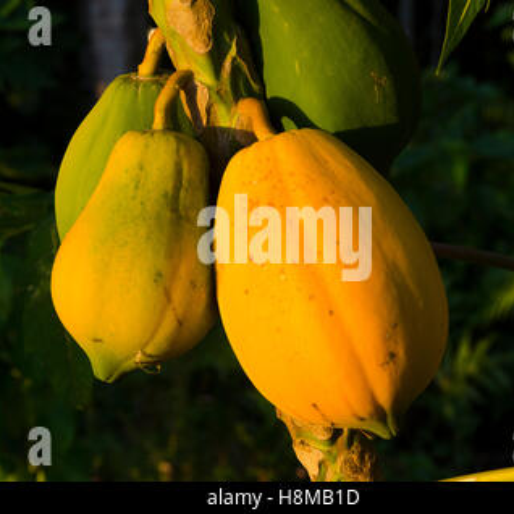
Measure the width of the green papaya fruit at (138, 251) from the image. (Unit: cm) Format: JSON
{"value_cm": 9.5}
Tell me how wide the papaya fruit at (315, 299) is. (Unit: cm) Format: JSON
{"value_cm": 13.7}
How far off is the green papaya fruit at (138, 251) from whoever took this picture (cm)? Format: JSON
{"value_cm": 84.5}
